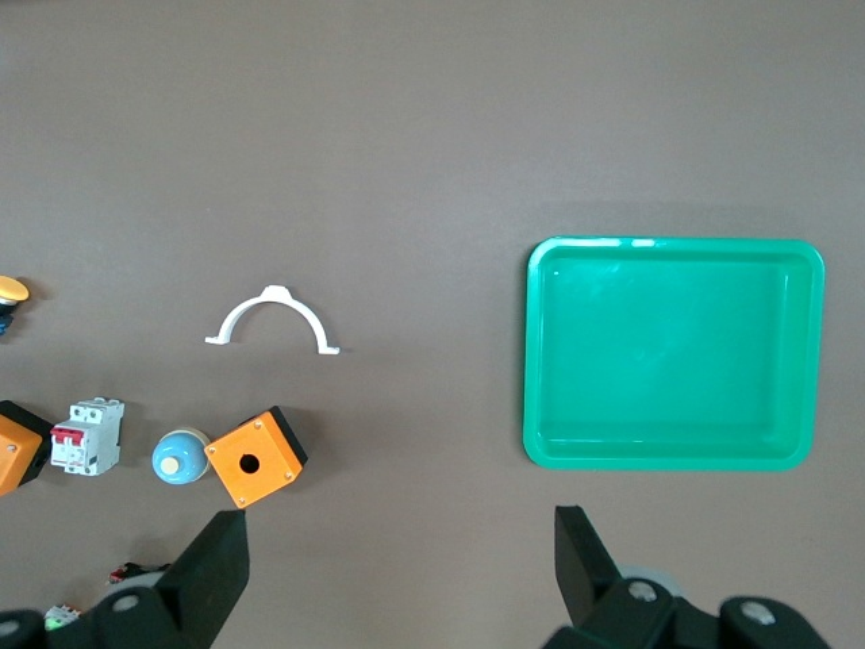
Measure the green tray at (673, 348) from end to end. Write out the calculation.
Physical size ≈ 32.8 cm
Endpoints: (526, 351), (818, 357)
Apparent size = √((818 − 526)² + (357 − 351)²) = 292 px
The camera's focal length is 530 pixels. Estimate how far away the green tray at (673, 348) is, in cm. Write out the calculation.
Distance = focal length × physical size / apparent size = 530 × 32.8 / 292 = 59.5 cm
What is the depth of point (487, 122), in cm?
58.9
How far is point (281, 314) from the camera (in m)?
0.608
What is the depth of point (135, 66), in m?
0.584
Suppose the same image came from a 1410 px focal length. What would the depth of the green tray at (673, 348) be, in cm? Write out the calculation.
Distance = focal length × physical size / apparent size = 1410 × 32.8 / 292 = 158.4 cm
